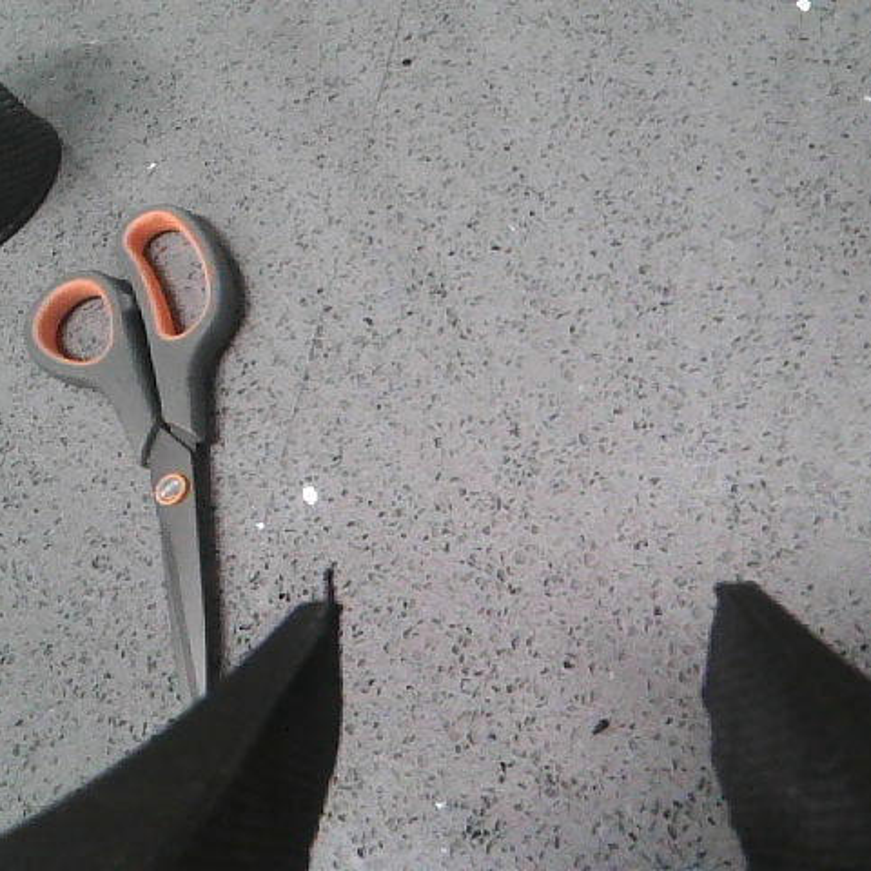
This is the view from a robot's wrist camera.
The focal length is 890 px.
Tell me the along-axis distance from the gripper's tips to the scissors.
Something like 19.6 cm.

Side of the scissors with respect to the end effector: left or right?
The scissors? left.

